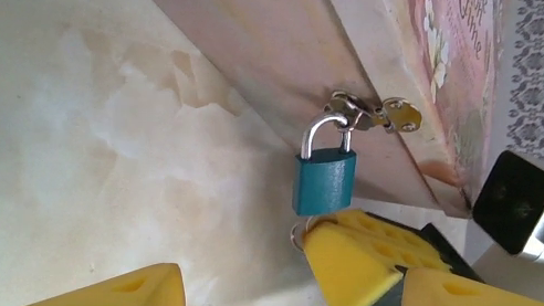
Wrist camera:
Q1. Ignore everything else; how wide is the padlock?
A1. Something like 24 millimeters.

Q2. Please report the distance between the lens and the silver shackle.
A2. 165 millimeters or so.

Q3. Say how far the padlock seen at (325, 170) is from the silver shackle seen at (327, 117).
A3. Somewhere around 20 millimeters.

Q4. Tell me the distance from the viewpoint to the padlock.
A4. Looks like 167 millimeters.

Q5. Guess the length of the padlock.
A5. My estimate is 40 millimeters.

